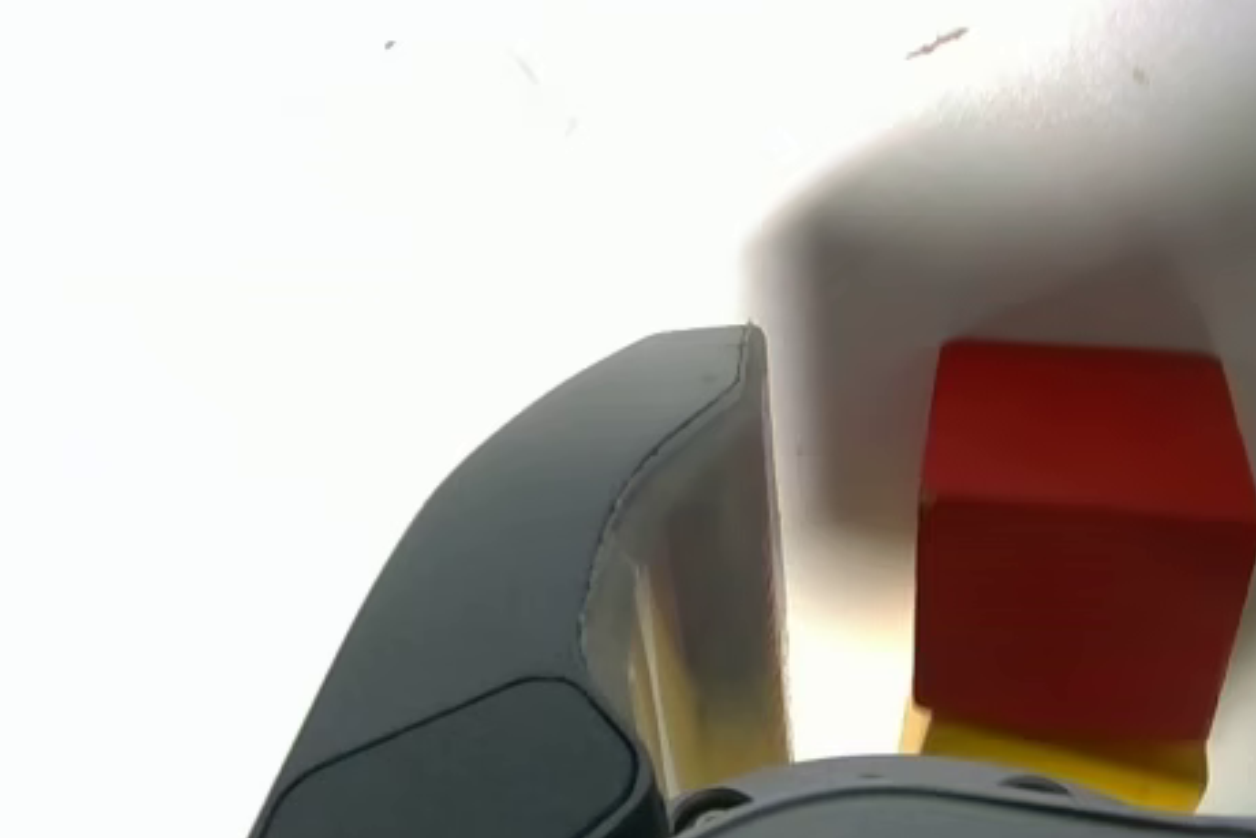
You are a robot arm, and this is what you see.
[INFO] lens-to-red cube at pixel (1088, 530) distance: 13.0 centimetres
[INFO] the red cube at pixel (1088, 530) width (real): 4.0 centimetres
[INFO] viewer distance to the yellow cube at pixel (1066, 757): 14.9 centimetres
